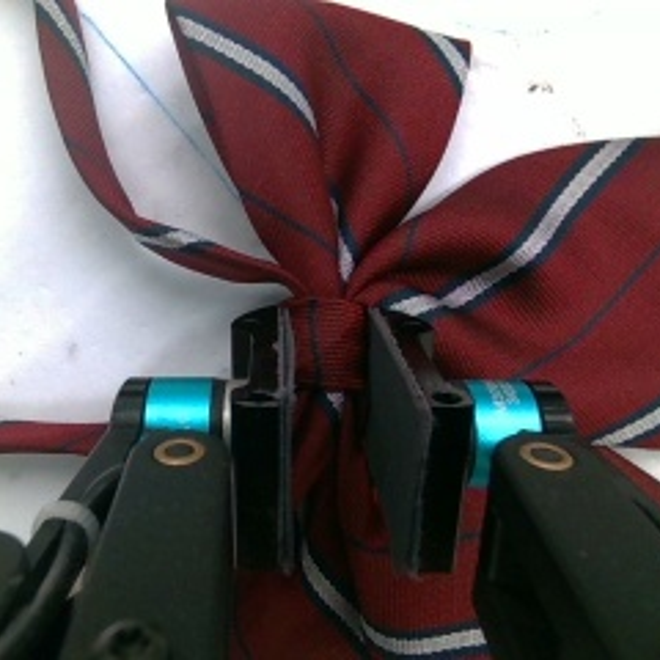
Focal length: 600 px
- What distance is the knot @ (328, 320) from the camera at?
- approximately 3.5 inches
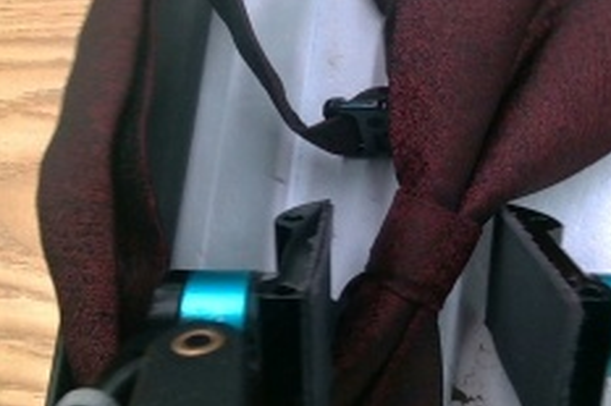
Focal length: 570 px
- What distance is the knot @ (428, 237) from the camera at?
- approximately 3.4 inches
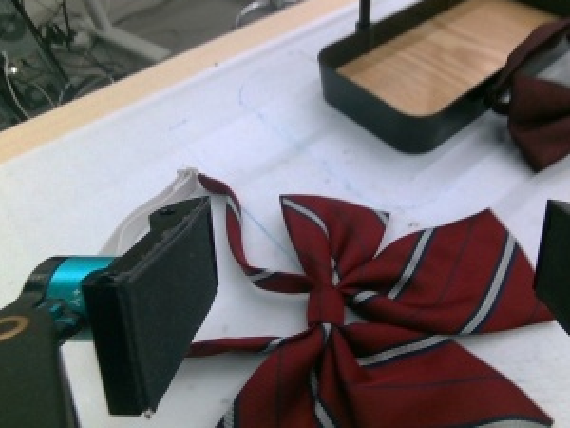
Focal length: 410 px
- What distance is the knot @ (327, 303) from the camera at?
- approximately 6.9 inches
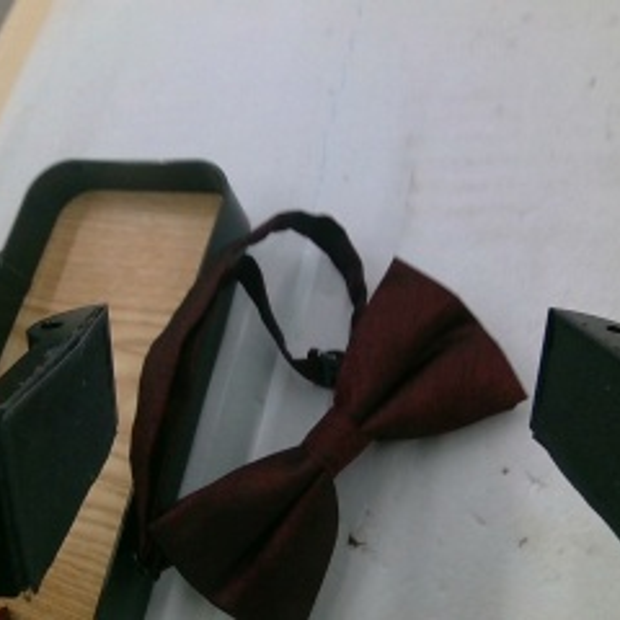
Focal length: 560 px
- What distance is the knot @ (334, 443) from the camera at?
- approximately 6.6 inches
